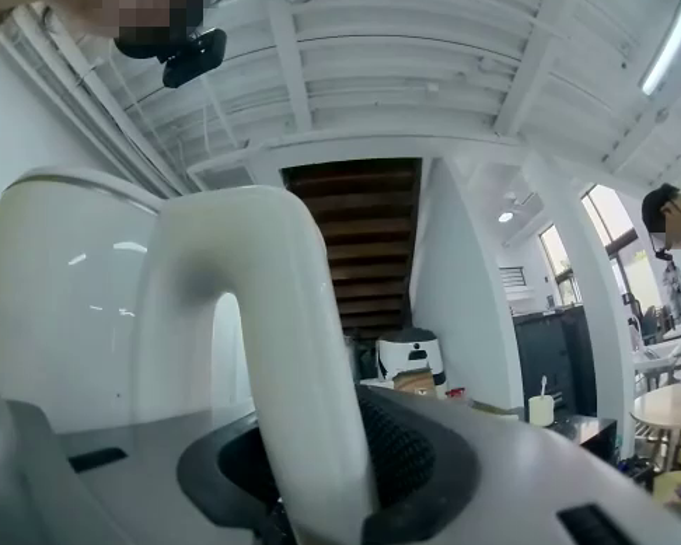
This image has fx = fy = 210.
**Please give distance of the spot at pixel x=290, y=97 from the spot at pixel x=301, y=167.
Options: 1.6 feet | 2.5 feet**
2.5 feet

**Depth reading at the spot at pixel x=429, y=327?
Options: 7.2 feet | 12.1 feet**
7.2 feet

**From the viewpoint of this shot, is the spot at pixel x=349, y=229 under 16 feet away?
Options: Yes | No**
Yes

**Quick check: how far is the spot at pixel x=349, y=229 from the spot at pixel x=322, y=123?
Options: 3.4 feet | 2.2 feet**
3.4 feet

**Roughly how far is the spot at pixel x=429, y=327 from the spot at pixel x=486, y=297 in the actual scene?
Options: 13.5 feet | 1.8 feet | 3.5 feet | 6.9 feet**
3.5 feet

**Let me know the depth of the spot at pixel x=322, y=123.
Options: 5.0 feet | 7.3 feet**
5.0 feet

